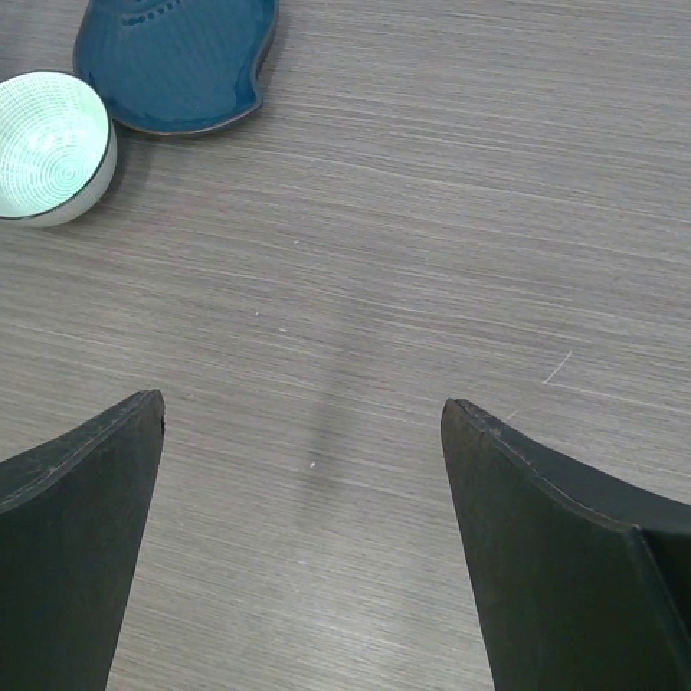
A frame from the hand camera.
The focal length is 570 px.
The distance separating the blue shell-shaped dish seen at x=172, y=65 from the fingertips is 36.8 centimeters.
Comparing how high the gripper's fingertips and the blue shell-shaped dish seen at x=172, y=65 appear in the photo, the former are lower.
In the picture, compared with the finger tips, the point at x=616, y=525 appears lower.
